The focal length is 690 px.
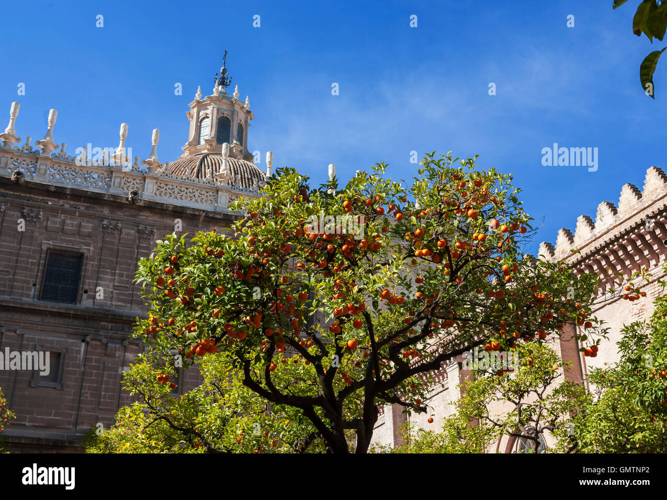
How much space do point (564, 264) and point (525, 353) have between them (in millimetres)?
5130

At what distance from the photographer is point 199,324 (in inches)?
328

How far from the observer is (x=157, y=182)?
28682 mm

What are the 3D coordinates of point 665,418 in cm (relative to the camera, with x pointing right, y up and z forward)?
(563, -286, 1165)

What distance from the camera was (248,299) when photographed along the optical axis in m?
8.37

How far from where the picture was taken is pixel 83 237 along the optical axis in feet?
88.2

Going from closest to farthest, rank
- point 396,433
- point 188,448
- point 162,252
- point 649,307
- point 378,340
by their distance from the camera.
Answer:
point 162,252, point 378,340, point 188,448, point 649,307, point 396,433

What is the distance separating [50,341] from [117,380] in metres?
2.78

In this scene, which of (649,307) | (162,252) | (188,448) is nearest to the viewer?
(162,252)

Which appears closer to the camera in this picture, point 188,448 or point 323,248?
point 323,248

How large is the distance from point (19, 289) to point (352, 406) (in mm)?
16940

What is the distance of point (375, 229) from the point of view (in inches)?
362

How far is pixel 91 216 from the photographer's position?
2724cm

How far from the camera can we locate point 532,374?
51.4ft

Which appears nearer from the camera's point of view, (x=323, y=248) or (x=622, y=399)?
(x=323, y=248)

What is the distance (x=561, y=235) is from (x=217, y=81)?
122ft

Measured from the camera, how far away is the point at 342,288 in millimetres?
8640

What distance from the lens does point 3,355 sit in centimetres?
2410

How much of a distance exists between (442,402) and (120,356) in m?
11.9

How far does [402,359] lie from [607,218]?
11521mm

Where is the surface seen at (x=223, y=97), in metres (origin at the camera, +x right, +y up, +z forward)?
(-7.78, 10.78, 48.46)

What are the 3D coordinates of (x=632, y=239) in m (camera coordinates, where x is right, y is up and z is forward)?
(7.78, 0.28, 17.86)
